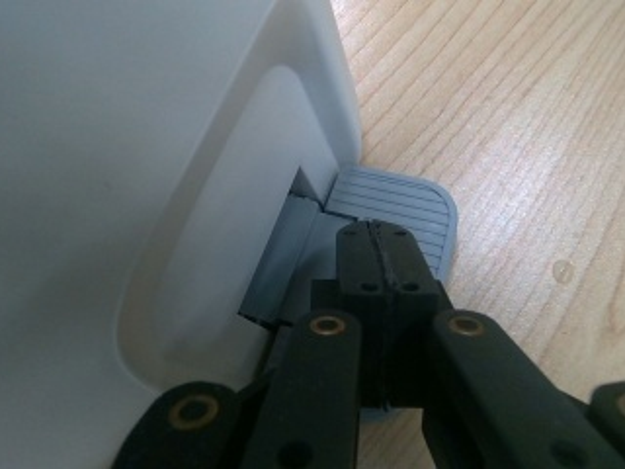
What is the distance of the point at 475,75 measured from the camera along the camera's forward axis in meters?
0.142

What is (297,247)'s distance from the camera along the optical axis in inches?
3.88

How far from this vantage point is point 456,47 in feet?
0.489

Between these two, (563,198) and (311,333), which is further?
(563,198)

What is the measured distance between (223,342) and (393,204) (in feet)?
0.203

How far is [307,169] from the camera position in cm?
10.9

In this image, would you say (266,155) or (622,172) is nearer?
(266,155)

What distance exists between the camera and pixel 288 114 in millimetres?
90

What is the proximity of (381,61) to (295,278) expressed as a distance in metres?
0.099

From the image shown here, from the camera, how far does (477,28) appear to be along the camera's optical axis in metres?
0.150

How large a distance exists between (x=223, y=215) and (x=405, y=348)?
0.041 metres

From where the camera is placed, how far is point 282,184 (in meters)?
0.098

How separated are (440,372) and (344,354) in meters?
0.016

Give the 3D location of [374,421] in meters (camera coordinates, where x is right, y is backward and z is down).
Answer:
(0.016, -0.106, 0.047)

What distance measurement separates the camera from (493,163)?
0.128 metres

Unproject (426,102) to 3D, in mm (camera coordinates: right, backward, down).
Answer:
(39, -143, -45)

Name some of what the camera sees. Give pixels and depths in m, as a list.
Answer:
- ribbed grey pedal (397, 210): 0.120 m
